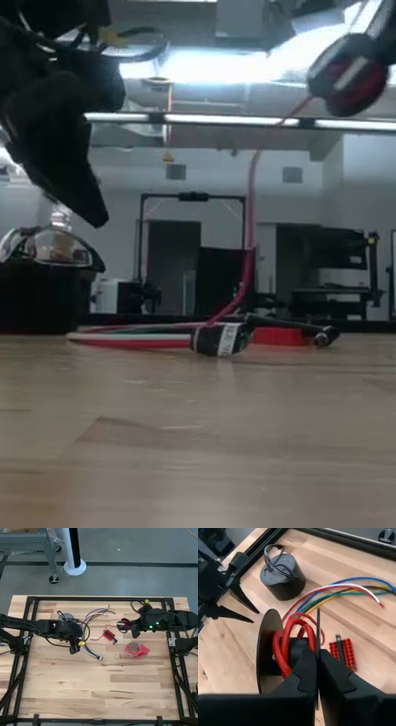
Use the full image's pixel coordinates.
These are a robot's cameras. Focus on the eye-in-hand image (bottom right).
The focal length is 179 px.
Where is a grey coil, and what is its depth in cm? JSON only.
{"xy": [282, 575], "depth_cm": 43.5}
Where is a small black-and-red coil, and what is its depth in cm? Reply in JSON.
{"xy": [285, 647], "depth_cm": 11.5}
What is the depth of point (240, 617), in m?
0.354
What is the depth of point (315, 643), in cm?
10.8
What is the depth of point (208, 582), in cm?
29.6
